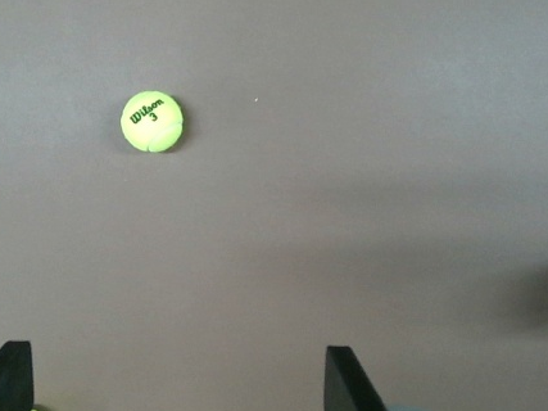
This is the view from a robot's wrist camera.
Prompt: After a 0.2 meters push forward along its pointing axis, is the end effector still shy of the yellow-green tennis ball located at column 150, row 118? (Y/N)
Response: Y.

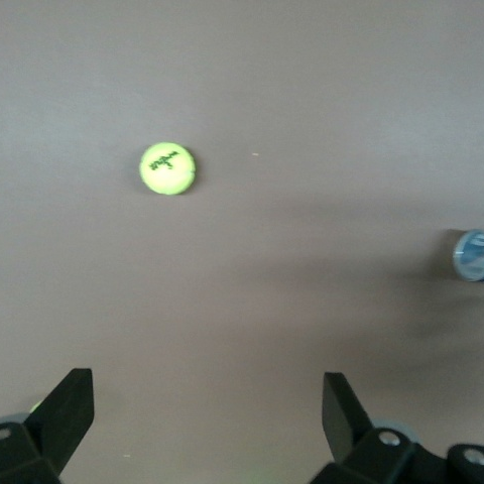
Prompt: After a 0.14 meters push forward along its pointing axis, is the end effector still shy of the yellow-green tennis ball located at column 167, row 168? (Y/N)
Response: Y.

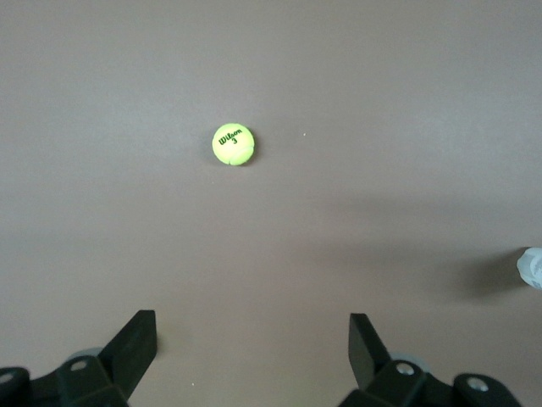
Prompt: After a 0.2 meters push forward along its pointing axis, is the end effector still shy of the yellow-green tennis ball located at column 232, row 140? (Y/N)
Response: Y.

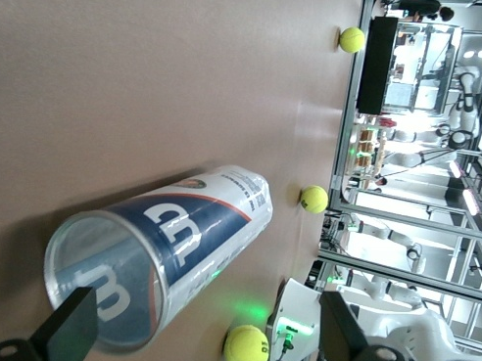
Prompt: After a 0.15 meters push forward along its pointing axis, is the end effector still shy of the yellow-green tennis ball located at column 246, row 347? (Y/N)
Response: Y.

